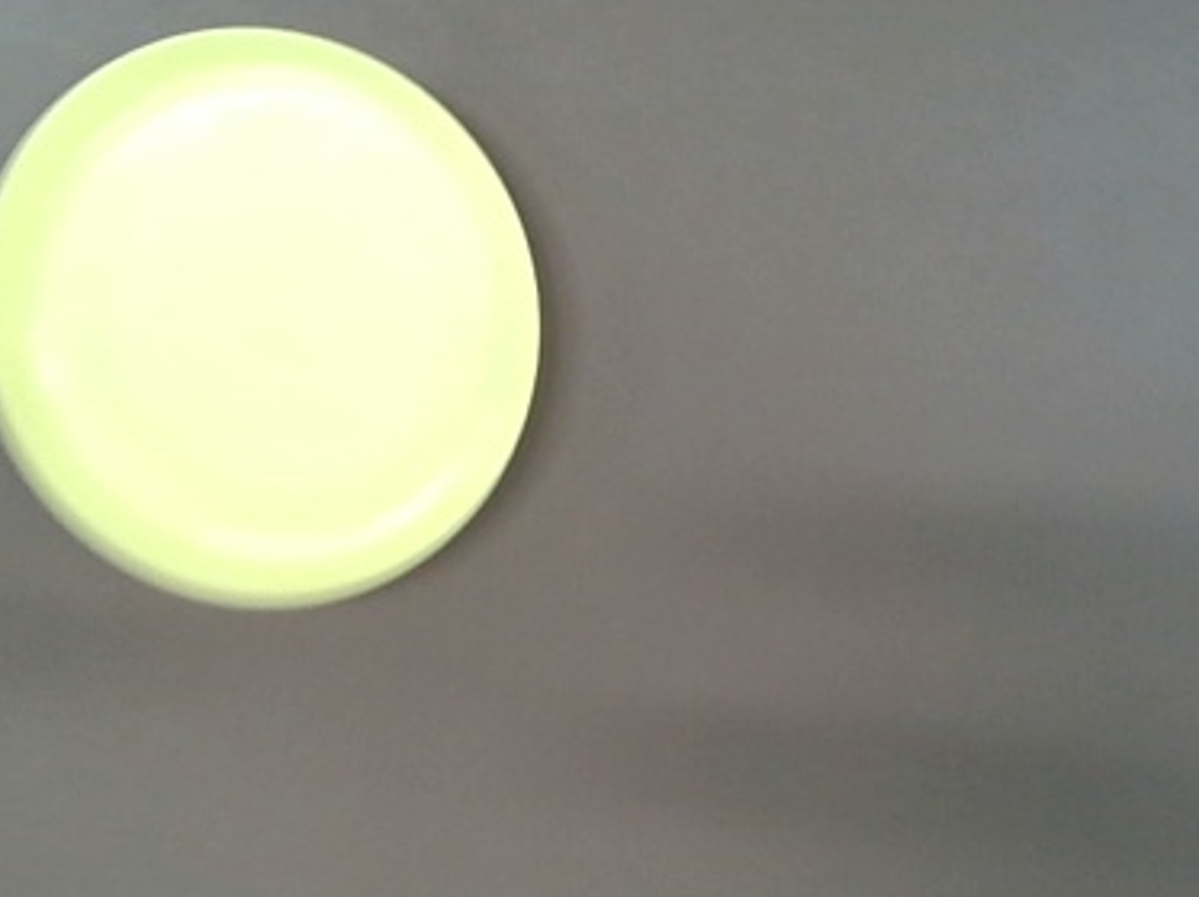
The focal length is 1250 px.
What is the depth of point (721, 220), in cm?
41.0
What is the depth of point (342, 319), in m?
0.418
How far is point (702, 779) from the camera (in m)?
0.454
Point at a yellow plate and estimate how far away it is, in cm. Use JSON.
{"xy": [252, 278], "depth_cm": 41.6}
